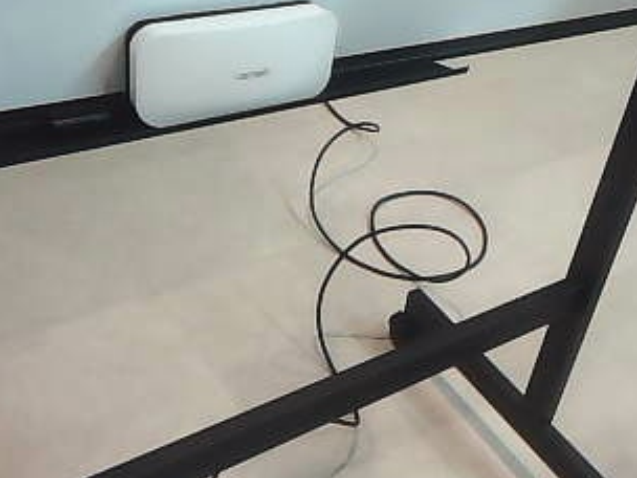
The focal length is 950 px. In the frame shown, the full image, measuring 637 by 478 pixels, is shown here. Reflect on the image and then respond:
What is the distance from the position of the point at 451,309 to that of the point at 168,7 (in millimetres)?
1007

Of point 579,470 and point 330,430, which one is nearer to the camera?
point 579,470

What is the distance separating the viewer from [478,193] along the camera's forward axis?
5.713 feet

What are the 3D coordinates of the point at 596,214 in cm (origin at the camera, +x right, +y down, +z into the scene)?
(29.7, -2.5, 99.4)

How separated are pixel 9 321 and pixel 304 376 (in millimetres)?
411

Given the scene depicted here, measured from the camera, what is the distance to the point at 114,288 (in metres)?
1.447

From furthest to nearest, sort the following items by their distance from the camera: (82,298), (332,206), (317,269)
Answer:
(332,206)
(317,269)
(82,298)

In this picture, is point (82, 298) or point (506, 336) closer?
point (506, 336)

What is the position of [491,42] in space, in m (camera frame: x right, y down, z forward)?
(0.132, -0.150, 0.713)

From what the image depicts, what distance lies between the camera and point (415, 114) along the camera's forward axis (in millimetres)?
1945

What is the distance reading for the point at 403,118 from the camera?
1.924m

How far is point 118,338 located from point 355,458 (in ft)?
1.237

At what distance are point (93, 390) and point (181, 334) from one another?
14.7 cm

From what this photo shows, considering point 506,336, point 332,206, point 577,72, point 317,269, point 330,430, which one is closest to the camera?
point 506,336

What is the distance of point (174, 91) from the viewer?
555 millimetres

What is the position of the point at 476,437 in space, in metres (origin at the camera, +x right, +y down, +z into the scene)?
(0.214, 0.268, 1.282)

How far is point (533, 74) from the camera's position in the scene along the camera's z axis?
7.053 ft

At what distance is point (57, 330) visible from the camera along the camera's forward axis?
1372mm

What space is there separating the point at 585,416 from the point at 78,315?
73.0cm

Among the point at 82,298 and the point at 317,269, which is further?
the point at 317,269

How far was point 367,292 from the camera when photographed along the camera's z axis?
1491mm

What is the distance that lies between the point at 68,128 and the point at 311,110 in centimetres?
137.5

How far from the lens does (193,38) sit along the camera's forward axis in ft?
1.789
